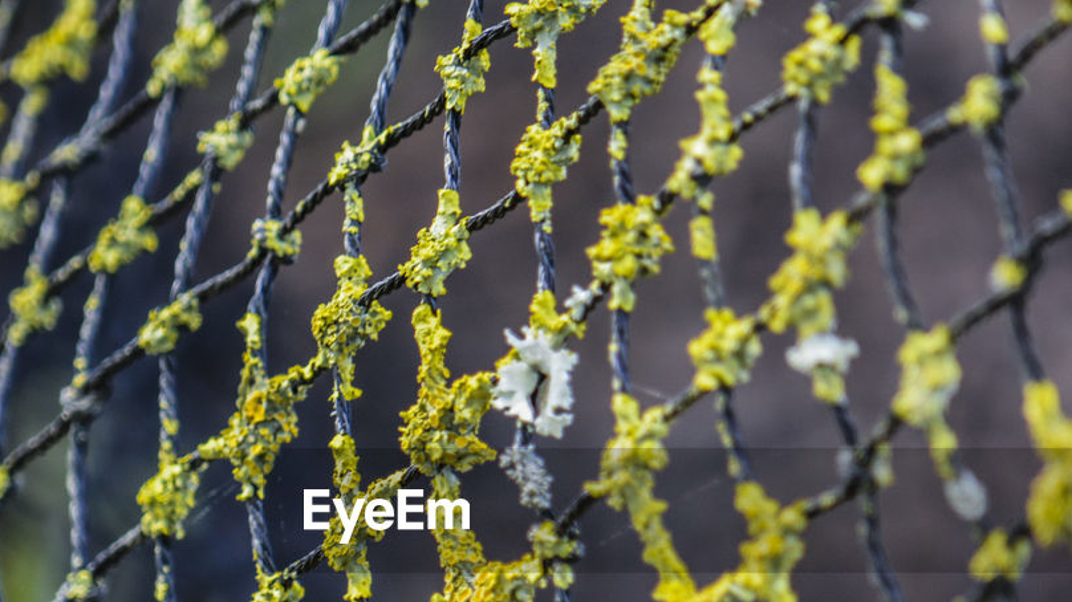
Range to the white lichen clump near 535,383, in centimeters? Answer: 22.3
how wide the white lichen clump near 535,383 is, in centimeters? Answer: 1.0
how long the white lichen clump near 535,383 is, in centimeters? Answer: 1.5
